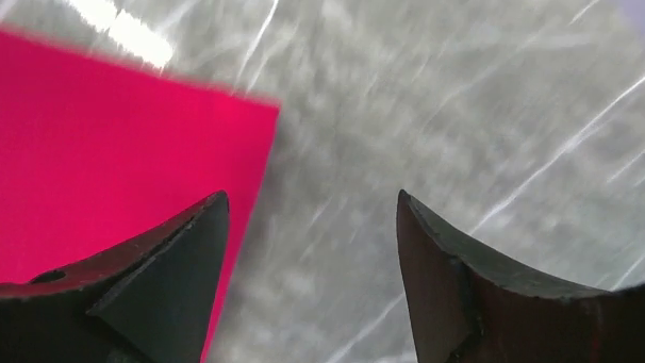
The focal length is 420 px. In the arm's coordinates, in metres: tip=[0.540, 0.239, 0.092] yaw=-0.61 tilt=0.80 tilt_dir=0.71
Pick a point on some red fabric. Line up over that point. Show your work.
Red fabric: at (96, 148)
Spot straight below the gripper: (281, 172)
Offset right in the image ≈ -0.086 m
Offset up in the image ≈ 0.015 m
Image right, in the arm's axes = (cos(yaw), sin(yaw)) = (cos(-0.61), sin(-0.61)) = (0.820, -0.573)
Image up, in the arm's axes = (-sin(yaw), cos(yaw)) = (0.573, 0.820)
Move = offset right · image right + offset up · image up = -0.086 · (0.820, -0.573) + 0.015 · (0.573, 0.820) = (-0.062, 0.062) m
New position = tip + move = (0.540, 0.239) + (-0.062, 0.062) = (0.478, 0.301) m
Length of the move = √((-0.062)² + 0.062²) = 0.088 m
Lined up to begin with (within 0.02 m)? 0.088 ≥ 0.02, so no
